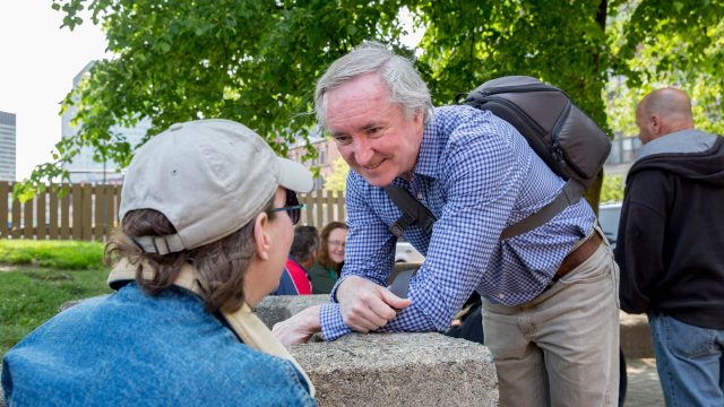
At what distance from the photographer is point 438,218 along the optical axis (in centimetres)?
238

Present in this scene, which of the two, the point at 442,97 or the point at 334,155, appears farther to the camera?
the point at 334,155

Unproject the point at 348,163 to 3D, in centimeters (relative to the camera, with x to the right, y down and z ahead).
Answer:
(-4, -12, 223)

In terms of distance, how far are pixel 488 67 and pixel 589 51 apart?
42.5 inches

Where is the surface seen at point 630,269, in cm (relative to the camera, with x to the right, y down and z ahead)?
(135, 33, 378)

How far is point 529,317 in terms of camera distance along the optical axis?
2.58m

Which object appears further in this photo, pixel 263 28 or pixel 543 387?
pixel 263 28

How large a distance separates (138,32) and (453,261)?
20.7 feet

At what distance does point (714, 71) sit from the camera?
1045cm

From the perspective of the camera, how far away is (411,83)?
7.13 ft

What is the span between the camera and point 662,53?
38.5 feet

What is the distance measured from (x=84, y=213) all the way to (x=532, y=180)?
17.7 meters

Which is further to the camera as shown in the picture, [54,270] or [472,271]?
[54,270]

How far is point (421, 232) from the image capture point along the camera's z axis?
2461 millimetres

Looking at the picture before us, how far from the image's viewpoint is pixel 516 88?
264cm

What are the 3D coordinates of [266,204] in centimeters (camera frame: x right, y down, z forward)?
(-18, 0, 143)

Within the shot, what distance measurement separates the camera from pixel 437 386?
182 cm

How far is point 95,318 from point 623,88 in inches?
716

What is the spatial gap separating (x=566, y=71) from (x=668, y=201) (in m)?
4.22

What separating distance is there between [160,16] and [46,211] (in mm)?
12174

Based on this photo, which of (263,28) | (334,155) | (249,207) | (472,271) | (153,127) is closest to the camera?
(249,207)

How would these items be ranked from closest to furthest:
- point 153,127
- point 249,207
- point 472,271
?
point 249,207
point 472,271
point 153,127

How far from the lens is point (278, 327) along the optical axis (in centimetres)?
216
